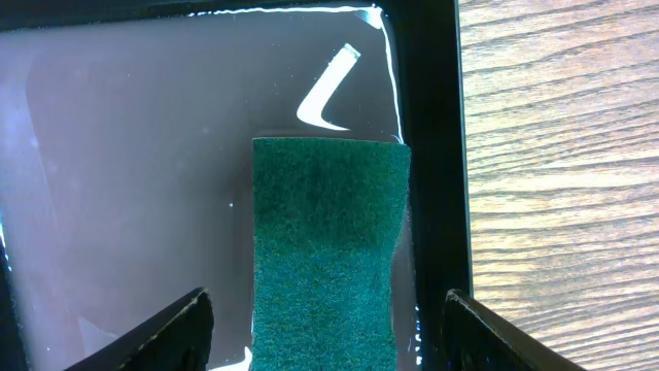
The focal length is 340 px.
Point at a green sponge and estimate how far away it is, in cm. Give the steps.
Pixel: (330, 257)
Edges: (254, 254), (392, 254)
Apparent size = 392 - 254 = 138 px
True size ≈ 5.0 cm
Depth = focal length × true size / apparent size = 340 × 5.0 / 138 = 12.3 cm
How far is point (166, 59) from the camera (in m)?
0.133
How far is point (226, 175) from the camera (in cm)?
14.1
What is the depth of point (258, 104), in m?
0.138
